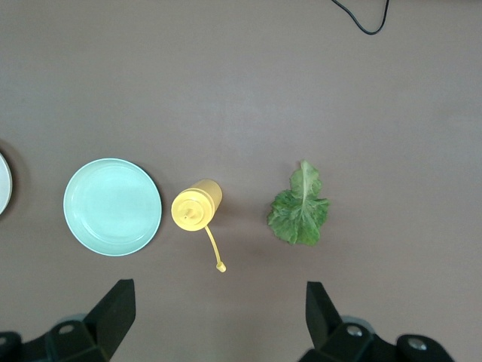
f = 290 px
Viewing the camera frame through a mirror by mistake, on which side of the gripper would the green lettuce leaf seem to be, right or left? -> left
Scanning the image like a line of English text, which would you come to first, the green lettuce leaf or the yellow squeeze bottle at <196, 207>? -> the yellow squeeze bottle
